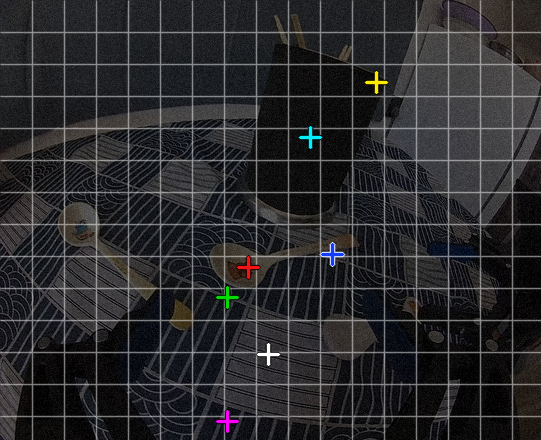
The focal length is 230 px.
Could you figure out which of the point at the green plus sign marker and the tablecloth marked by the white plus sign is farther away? point at the green plus sign marker
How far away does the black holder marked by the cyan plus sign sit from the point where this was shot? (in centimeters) 17.9
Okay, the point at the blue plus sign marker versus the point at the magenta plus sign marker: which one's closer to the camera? point at the magenta plus sign marker
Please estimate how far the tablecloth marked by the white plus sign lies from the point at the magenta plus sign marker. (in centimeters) 5.4
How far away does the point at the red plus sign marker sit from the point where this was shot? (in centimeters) 18.3
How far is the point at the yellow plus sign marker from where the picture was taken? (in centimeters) 14.9
